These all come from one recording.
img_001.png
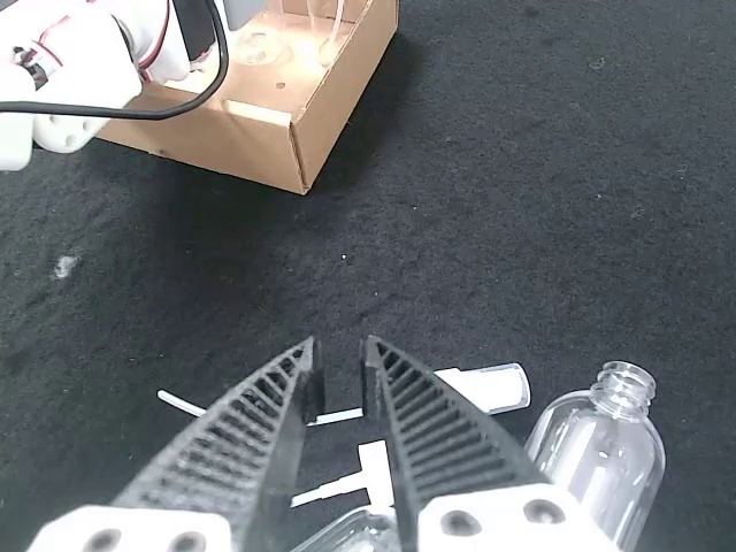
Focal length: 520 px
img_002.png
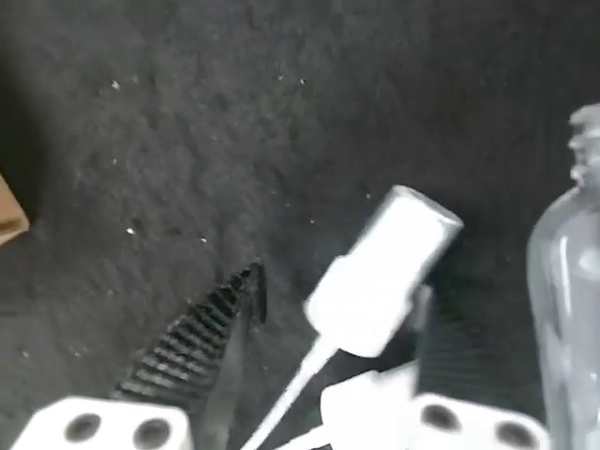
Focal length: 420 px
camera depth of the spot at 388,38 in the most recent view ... 11 centimetres
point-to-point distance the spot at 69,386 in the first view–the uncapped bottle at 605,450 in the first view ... 22 centimetres
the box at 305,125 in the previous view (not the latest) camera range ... 25 centimetres
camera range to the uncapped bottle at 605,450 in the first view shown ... 17 centimetres
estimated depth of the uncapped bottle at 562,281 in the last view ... 9 centimetres
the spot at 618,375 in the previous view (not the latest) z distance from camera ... 19 centimetres
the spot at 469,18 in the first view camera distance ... 34 centimetres
